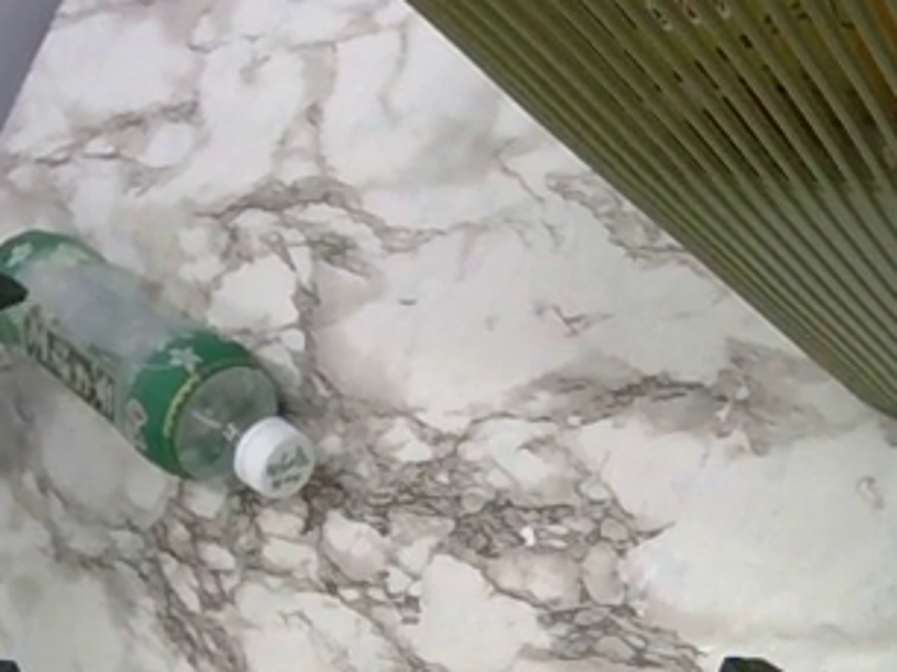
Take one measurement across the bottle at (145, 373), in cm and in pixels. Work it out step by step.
Physical size: about 5.3 cm
Edge pixels: (112, 422), (181, 320)
Size in pixels = sqrt((181 - 112)^2 + (422 - 320)^2) = 123 px
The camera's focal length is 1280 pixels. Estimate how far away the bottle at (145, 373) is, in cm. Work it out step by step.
Depth = focal length * physical size / size in pixels = 1280 * 5.3 / 123 = 55.2 cm
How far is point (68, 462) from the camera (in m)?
0.650
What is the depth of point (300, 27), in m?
0.639
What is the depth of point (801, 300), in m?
0.315
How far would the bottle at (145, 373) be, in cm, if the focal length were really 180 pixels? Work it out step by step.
Depth = focal length * physical size / size in pixels = 180 * 5.3 / 123 = 7.8 cm
